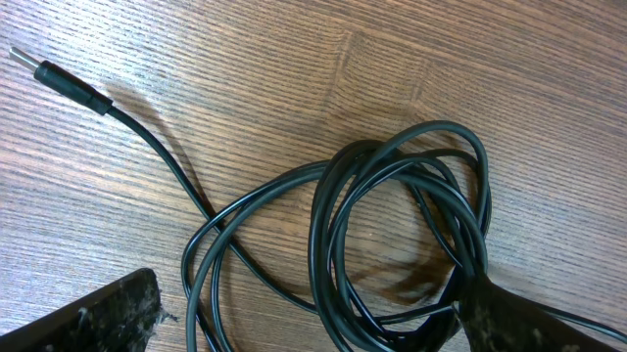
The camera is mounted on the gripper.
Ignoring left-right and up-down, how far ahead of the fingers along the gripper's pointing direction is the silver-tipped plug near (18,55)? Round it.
Along the gripper's pointing direction, the silver-tipped plug near (18,55) lies ahead of the fingertips by 0.06 m.
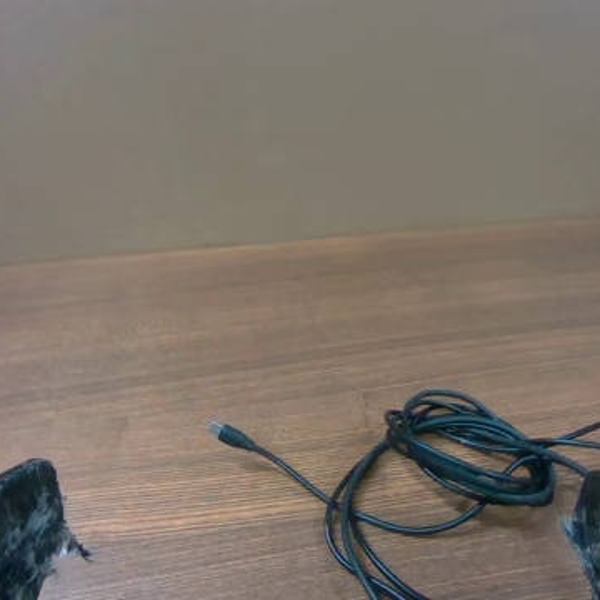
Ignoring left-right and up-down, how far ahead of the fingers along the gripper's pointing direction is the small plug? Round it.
Along the gripper's pointing direction, the small plug lies ahead of the fingertips by 0.19 m.
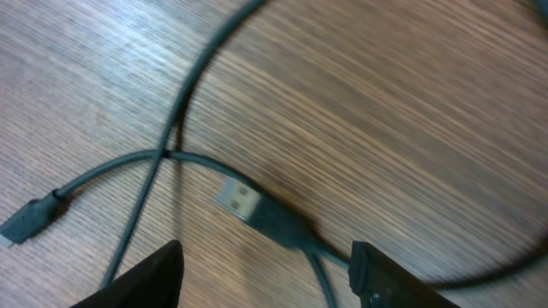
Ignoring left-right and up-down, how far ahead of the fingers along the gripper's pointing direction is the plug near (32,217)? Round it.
Along the gripper's pointing direction, the plug near (32,217) lies ahead of the fingertips by 0.03 m.
